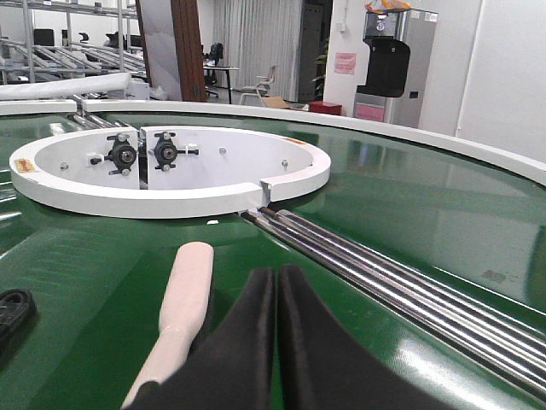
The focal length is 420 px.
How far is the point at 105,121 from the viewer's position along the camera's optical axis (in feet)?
4.474

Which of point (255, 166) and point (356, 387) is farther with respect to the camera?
point (255, 166)

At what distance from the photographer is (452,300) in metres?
0.477

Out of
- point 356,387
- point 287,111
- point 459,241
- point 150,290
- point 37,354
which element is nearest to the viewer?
point 356,387

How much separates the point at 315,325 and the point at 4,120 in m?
1.426

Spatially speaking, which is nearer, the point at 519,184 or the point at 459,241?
the point at 459,241

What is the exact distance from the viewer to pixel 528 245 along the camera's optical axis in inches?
25.02

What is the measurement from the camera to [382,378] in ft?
0.215

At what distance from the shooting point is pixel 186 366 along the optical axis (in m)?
0.070

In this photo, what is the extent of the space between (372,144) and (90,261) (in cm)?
96.8

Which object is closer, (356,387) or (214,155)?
(356,387)

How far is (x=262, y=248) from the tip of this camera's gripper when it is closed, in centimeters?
45.2

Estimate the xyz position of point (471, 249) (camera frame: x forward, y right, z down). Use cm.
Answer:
(61.3, 28.4, 8.7)

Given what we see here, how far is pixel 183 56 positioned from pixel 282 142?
1114 millimetres

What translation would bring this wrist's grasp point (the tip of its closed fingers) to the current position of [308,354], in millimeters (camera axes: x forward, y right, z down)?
(-46, 6, -1)

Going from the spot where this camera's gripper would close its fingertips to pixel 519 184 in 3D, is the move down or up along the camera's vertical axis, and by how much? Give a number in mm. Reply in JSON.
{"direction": "up", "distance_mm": 43}

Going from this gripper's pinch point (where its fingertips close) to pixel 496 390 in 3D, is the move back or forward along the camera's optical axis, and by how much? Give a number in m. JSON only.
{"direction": "forward", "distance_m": 0.228}

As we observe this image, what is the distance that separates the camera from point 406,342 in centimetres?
40.0

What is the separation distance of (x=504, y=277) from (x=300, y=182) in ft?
1.136

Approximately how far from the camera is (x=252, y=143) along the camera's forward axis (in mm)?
1132

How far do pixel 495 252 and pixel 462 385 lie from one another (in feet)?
1.015

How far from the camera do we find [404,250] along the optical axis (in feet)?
1.961

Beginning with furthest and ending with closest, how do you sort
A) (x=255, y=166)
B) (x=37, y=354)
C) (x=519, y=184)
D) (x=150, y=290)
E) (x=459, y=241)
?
(x=255, y=166), (x=519, y=184), (x=459, y=241), (x=150, y=290), (x=37, y=354)

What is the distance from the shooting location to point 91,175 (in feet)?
3.218

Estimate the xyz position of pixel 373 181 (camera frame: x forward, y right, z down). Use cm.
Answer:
(91.5, 21.5, -1.8)

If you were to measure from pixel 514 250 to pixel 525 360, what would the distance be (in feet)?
0.876

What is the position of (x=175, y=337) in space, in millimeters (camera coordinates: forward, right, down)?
(284, -67, 99)
